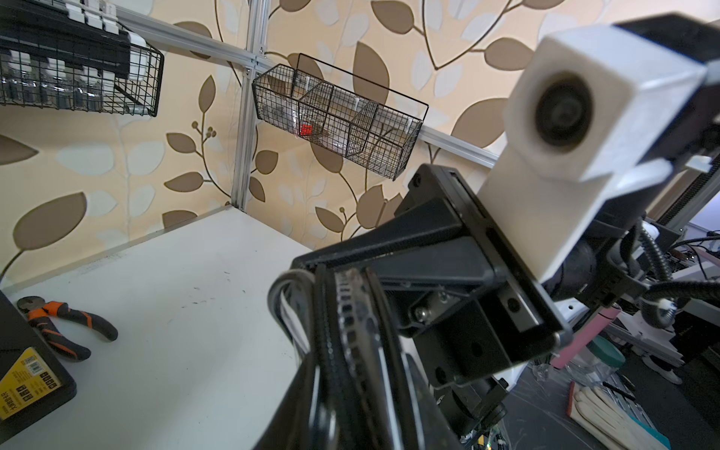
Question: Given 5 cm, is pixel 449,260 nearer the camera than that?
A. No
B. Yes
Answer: A.

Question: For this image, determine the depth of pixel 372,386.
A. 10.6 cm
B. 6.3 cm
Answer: B.

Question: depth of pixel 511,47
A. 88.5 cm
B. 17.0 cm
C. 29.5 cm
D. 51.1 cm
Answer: D.

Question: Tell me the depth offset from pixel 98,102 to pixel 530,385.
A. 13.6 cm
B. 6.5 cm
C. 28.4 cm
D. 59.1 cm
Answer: C.

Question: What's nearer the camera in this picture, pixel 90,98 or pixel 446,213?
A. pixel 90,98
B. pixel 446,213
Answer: B.

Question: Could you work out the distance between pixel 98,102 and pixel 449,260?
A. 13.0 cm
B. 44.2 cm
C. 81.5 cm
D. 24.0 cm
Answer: B.

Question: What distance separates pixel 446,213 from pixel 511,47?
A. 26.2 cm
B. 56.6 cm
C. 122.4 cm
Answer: B.

